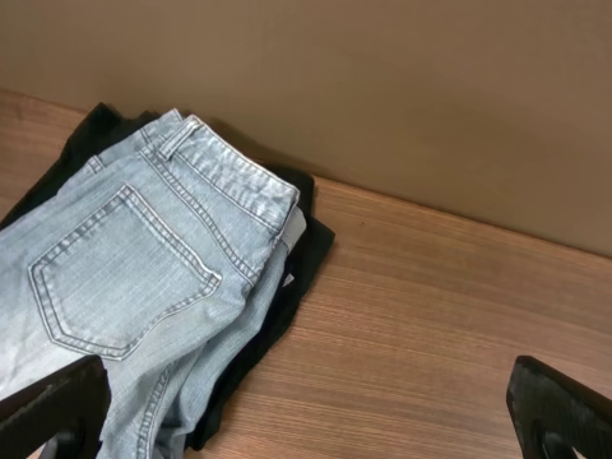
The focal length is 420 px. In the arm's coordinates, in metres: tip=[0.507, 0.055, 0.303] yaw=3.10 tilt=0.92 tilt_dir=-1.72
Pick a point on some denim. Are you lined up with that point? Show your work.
Denim: at (116, 276)
Where the gripper would land if it went straight down: (259, 419)
Error right in the image ≈ -0.135 m
Error up in the image ≈ 0.111 m
Image right, in the arm's axes = (cos(yaw), sin(yaw)) = (cos(3.10), sin(3.10)) = (-0.999, 0.042)
Image up, in the arm's axes = (-sin(yaw), cos(yaw)) = (-0.042, -0.999)
Move = error right × image right + error up × image up = -0.135 × (-0.999, 0.042) + 0.111 × (-0.042, -0.999) = (0.130, -0.117) m
New position = tip + move = (0.507, 0.055) + (0.130, -0.117) = (0.637, -0.062) m
Length of the move = √(0.130² + (-0.117)²) = 0.175 m
Lined up (within 0.02 m)? 0.175 ≥ 0.02, so no
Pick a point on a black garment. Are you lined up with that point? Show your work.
Black garment: at (102, 129)
Where the gripper would land if it went straight down: (259, 419)
Error right in the image ≈ -0.191 m
Error up in the image ≈ 0.283 m
Image right, in the arm's axes = (cos(yaw), sin(yaw)) = (cos(3.10), sin(3.10)) = (-0.999, 0.042)
Image up, in the arm's axes = (-sin(yaw), cos(yaw)) = (-0.042, -0.999)
Move = error right × image right + error up × image up = -0.191 × (-0.999, 0.042) + 0.283 × (-0.042, -0.999) = (0.179, -0.291) m
New position = tip + move = (0.507, 0.055) + (0.179, -0.291) = (0.686, -0.236) m
Length of the move = √(0.179² + (-0.291)²) = 0.342 m
Lined up (within 0.02 m)? 0.342 ≥ 0.02, so no
